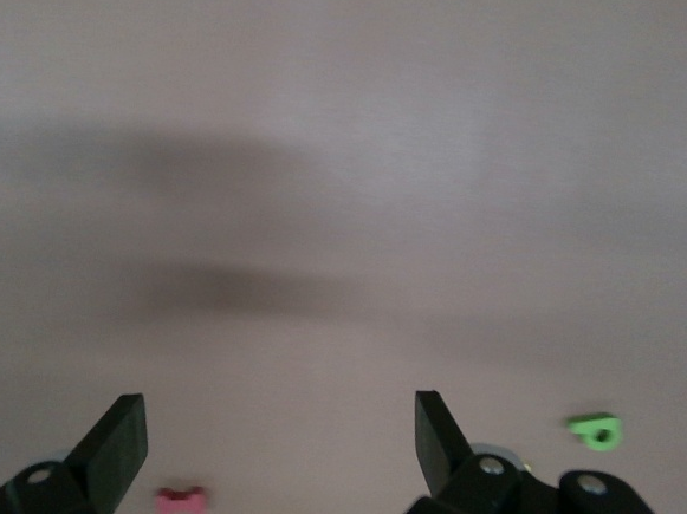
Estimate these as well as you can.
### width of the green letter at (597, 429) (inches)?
1.3

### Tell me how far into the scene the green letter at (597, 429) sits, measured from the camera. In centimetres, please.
31.4

